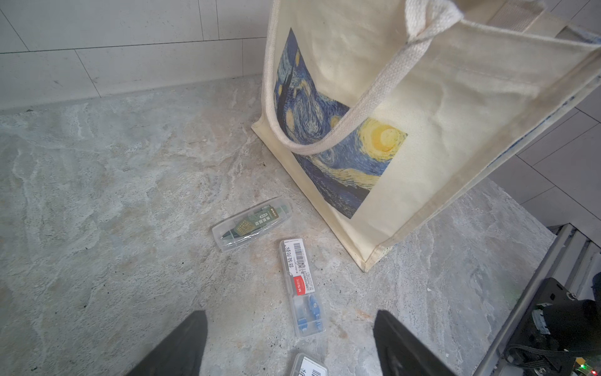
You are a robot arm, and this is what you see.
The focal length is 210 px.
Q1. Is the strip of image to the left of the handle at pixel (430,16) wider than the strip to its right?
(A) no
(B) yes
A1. (B)

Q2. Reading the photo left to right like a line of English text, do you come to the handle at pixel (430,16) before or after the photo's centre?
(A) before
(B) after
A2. (B)

